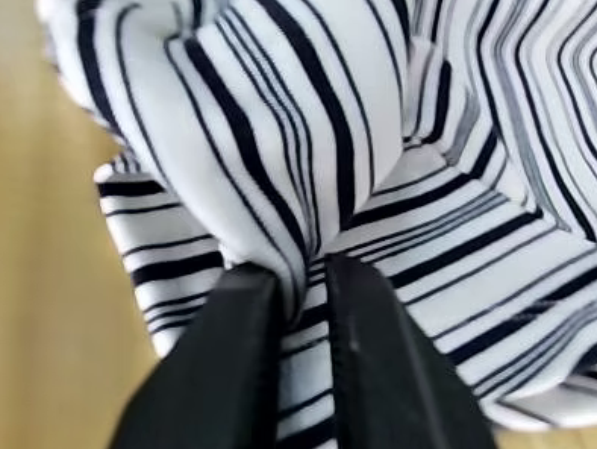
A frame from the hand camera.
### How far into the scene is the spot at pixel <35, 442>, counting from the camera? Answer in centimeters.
11.1

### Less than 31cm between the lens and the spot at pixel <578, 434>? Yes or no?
Yes

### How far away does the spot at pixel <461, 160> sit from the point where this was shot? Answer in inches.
6.8

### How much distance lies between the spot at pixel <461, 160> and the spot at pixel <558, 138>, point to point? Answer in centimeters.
4.7

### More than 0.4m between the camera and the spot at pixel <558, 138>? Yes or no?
No

